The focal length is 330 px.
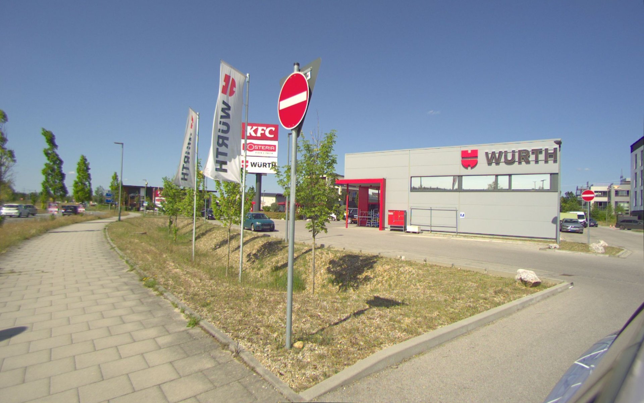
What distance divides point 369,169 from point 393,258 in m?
17.7

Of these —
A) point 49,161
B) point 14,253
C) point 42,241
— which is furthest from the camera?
point 49,161

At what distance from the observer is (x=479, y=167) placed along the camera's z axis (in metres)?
24.8

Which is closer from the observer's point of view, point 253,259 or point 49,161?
point 253,259

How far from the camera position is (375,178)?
28.7 meters

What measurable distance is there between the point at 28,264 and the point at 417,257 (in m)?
12.1

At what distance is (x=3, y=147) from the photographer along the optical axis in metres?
15.8

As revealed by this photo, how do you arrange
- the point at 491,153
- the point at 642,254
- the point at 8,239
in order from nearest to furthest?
the point at 8,239
the point at 642,254
the point at 491,153

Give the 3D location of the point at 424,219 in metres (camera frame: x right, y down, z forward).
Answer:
(8.66, 1.70, 26.99)

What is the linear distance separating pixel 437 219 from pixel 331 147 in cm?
1878

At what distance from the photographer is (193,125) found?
59.0ft

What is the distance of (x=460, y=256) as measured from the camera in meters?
14.0

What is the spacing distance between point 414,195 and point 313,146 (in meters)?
18.8

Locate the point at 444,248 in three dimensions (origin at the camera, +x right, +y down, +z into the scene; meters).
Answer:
(6.34, 2.42, 16.63)

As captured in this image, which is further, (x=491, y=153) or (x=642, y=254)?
(x=491, y=153)

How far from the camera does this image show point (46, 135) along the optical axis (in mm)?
26341

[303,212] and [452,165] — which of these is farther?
[452,165]

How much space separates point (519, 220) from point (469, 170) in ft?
15.6

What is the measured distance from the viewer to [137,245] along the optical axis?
11.4 m

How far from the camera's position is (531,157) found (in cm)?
2301

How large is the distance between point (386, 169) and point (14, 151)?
24.4m

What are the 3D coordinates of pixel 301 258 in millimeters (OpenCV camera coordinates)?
(-755, 2611, 14987)

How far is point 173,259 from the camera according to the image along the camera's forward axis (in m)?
8.74
